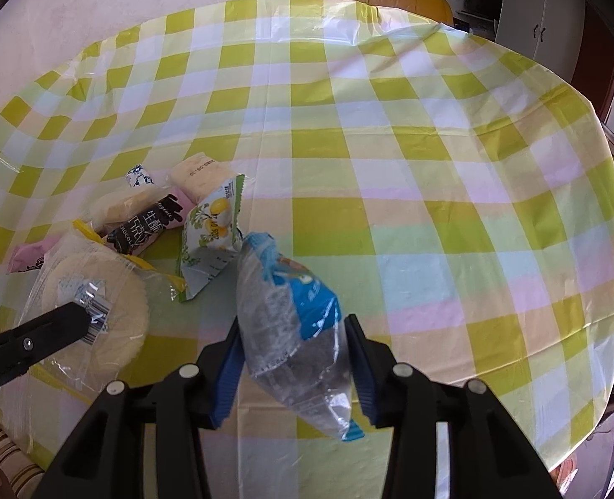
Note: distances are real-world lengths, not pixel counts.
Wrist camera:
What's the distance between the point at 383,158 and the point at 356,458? 243 mm
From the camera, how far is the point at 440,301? 152 mm
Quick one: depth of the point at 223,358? 81 mm
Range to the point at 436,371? 126 mm
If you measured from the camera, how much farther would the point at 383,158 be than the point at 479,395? 176 mm
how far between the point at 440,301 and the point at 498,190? 159 mm
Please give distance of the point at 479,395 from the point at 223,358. 87 mm
